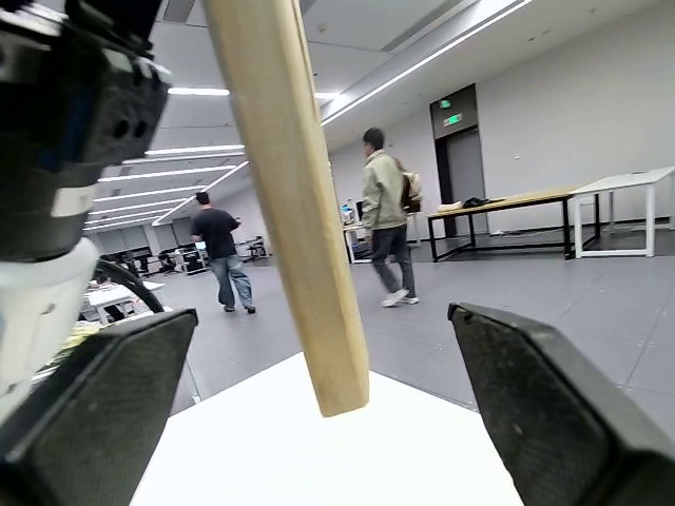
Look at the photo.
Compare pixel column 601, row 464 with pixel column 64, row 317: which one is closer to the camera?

pixel column 601, row 464

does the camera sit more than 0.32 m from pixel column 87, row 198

no

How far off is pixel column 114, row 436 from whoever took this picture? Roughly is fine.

0.06 m

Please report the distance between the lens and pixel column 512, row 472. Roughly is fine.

0.07 m

